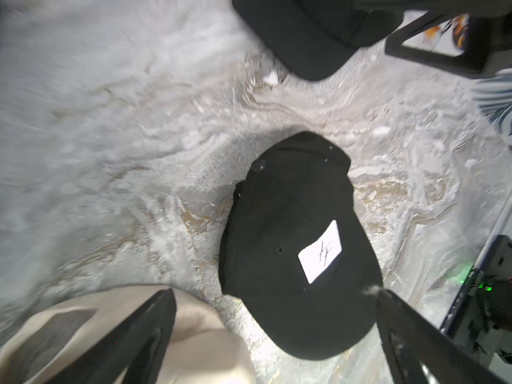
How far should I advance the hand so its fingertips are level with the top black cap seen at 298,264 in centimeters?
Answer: 8.0 centimeters
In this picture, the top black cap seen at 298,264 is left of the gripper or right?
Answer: right
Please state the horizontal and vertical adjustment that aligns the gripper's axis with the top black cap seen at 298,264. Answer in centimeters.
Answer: 2.0 centimeters to the right; 6.3 centimeters down
